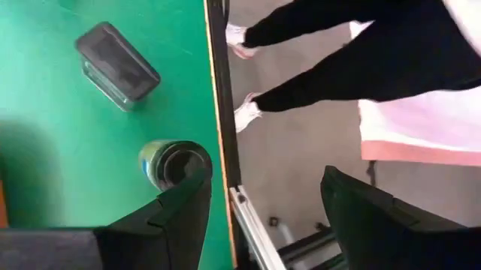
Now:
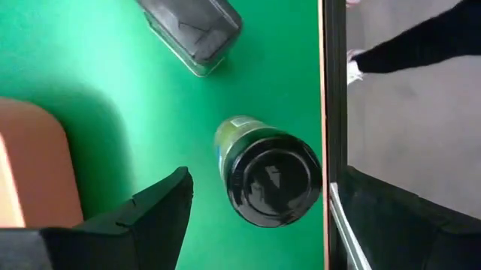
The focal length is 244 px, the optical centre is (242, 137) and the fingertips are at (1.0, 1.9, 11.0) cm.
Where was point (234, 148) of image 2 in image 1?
[156, 153]
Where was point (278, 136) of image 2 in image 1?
[184, 142]
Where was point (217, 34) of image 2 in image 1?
[144, 83]
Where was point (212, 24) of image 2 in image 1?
[141, 77]
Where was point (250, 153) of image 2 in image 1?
[167, 153]
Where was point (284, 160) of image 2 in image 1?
[189, 157]
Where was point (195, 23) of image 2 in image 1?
[128, 76]
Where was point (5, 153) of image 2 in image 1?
out of view
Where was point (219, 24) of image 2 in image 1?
[146, 78]
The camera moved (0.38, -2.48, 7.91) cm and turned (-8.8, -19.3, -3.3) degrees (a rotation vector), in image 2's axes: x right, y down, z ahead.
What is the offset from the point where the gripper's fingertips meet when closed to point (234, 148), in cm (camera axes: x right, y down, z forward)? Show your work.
Same point in image 1: (156, 153)
Lens distortion: small
Without the rotation = (156, 153) rotated by (8.8, 19.3, 3.3) degrees = (242, 113)
Disparity in y = 113 - 148 = -35 px
Pixels from centre = 113 - 137 = -24 px
Depth = (focal length × move down - pixels from centre × move ahead) / disparity = (244 × (-2.48) - (-24) × 7.91) / (-35) = (-605.12 - (-189.84)) / (-35) = -415.28 / (-35) = 11.9 cm
Right of the camera = (x - centre x) × depth / focal length = (234 - 242) × 11.9 / 244 = -0.4 cm
Down from the camera = (y - centre y) × depth / focal length = (148 - 137) × 11.9 / 244 = 0.5 cm
From the fingertips = (right, down, depth) - fingertips = (-0.4, 0.5, 11.9) - (1.0, 1.9, 11.0) = (-1.4, -1.4, 0.9) cm
Is that point where the fingertips would close? maybe
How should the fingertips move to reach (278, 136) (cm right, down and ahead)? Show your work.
Same point in image 1: (184, 142)
Lens distortion: small
Without the rotation = (184, 142) rotated by (8.8, 19.3, 3.3) degrees = (268, 103)
Disparity in y = 103 - 136 = -33 px
Pixels from centre = 103 - 137 = -34 px
Depth = (focal length × move down - pixels from centre × move ahead) / disparity = (244 × (-2.48) - (-34) × 7.91) / (-33) = (-605.12 - (-268.94)) / (-33) = -336.18 / (-33) = 10.2 cm
Right of the camera = (x - centre x) × depth / focal length = (278 - 242) × 10.2 / 244 = 1.5 cm
Down from the camera = (y - centre y) × depth / focal length = (136 - 137) × 10.2 / 244 = 0.0 cm
From the fingertips = (right, down, depth) - fingertips = (1.5, 0.0, 10.2) - (1.0, 1.9, 11.0) = (0.5, -1.9, -0.8) cm
Is that point where the fingertips would close? no
